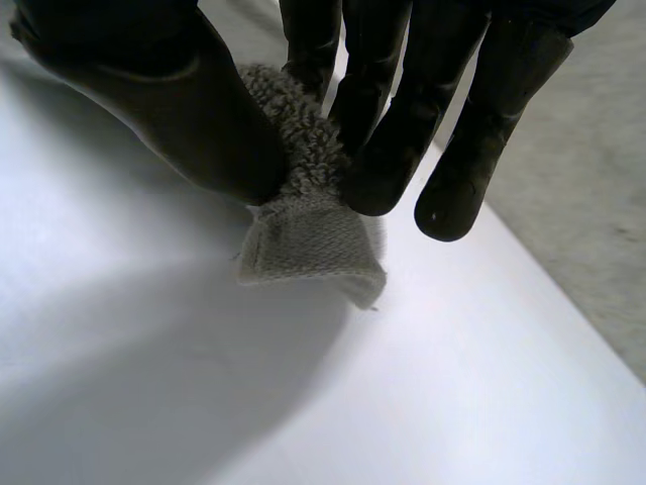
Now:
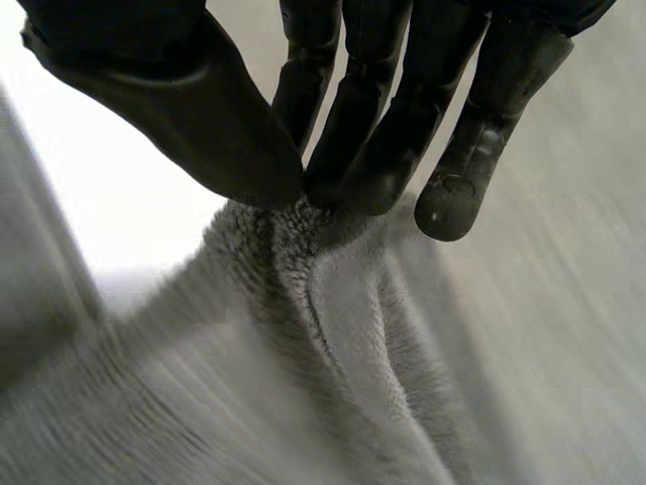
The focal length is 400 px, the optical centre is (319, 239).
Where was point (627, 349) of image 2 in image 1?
out of view
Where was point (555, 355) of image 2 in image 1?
out of view
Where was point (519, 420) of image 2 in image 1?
out of view
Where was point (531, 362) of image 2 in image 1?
out of view
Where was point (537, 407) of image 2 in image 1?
out of view
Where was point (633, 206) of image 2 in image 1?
out of view
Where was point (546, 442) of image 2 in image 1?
out of view
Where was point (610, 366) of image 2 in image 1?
out of view
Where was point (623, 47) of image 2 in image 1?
out of view
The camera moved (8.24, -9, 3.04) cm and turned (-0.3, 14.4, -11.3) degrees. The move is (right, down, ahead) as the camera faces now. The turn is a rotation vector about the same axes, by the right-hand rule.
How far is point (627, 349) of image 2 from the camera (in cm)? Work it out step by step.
Match in image 1: out of view, so can't triangulate
Estimated depth ~ 48.7 cm
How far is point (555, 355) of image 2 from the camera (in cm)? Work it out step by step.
Match in image 1: out of view, so can't triangulate
Estimated depth ~ 51.9 cm
